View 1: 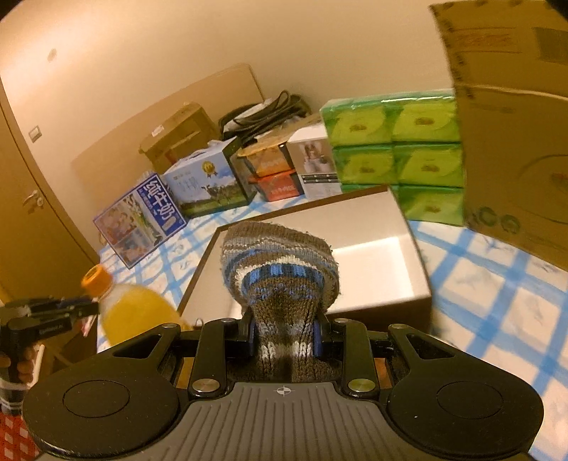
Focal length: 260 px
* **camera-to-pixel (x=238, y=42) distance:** 1.42 metres
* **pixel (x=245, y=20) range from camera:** 1.20 metres
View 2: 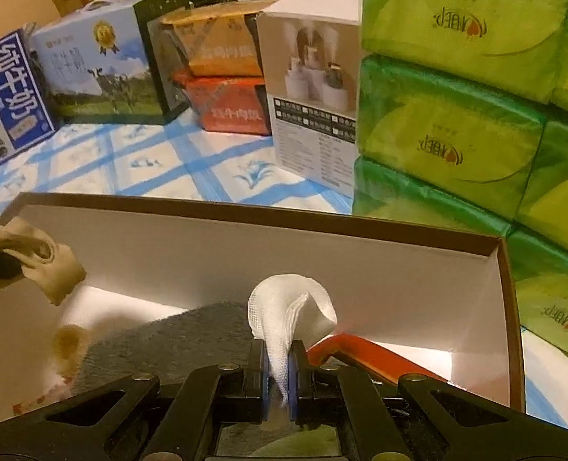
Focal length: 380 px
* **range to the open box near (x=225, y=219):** 0.22 metres
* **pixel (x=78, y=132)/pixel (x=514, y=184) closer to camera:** Pixel (x=514, y=184)
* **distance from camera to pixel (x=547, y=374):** 0.22 metres
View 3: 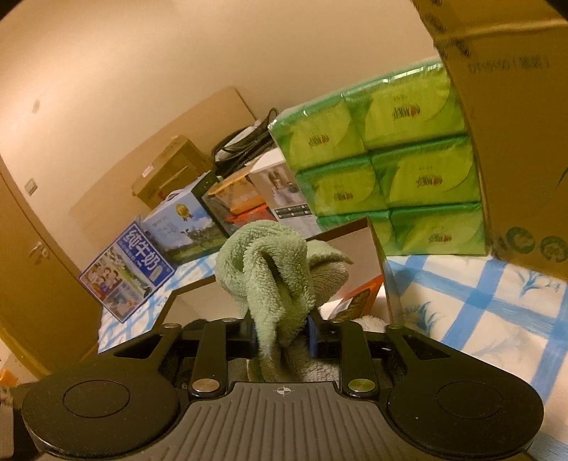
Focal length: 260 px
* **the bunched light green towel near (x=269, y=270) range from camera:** 0.12 metres
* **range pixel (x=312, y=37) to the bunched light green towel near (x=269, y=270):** 1.09 metres
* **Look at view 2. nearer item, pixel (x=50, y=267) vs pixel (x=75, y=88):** Pixel (x=50, y=267)
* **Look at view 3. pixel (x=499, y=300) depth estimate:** 0.22 metres
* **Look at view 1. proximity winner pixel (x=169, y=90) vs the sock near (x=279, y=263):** The sock near (x=279, y=263)
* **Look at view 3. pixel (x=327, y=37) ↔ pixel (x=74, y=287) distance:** 2.00 metres
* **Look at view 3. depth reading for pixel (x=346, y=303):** 0.34 metres
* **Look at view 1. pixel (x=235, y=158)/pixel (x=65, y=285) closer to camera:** Pixel (x=235, y=158)
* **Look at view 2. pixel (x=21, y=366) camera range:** 0.26 metres
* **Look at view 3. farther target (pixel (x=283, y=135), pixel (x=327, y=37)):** Pixel (x=327, y=37)
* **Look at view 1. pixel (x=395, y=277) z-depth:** 0.41 metres
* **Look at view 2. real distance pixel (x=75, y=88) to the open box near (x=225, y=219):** 0.56 metres
